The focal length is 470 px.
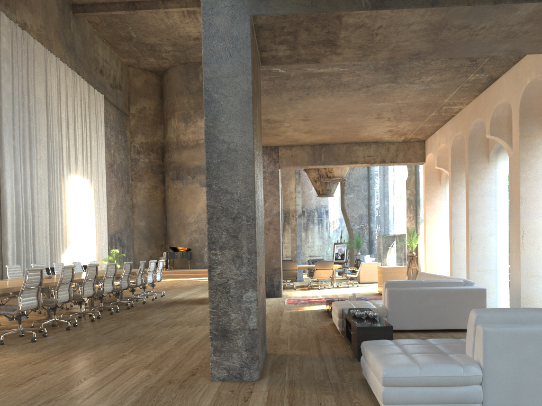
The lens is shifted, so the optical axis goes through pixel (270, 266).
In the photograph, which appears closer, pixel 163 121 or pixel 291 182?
pixel 291 182

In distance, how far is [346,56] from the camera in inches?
198

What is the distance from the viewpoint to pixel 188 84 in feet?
83.0

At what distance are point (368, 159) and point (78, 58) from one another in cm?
1453

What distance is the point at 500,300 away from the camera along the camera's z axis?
29.3m

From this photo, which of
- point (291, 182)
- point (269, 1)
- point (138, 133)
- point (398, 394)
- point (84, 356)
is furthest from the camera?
point (138, 133)

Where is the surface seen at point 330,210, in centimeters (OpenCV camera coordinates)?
(323, -305, 2546)

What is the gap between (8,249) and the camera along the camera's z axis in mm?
14264

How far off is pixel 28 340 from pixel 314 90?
5.86 meters

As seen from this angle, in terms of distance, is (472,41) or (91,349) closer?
(472,41)

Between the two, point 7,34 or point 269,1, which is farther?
point 7,34

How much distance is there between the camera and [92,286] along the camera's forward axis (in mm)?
8587

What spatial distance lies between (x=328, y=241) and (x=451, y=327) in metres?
19.2

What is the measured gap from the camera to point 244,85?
414 centimetres

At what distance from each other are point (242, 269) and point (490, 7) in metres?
3.17

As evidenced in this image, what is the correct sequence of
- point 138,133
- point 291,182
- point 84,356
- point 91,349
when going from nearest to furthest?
point 84,356 → point 91,349 → point 291,182 → point 138,133

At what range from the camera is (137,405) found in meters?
3.58

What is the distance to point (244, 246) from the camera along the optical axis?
418cm

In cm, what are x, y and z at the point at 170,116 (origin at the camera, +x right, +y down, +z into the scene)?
(-561, -836, 2603)

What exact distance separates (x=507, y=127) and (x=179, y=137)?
2056cm

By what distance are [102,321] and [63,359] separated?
3.08 meters

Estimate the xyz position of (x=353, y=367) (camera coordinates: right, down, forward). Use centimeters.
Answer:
(82, 101, 460)

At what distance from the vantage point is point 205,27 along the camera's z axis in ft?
13.6
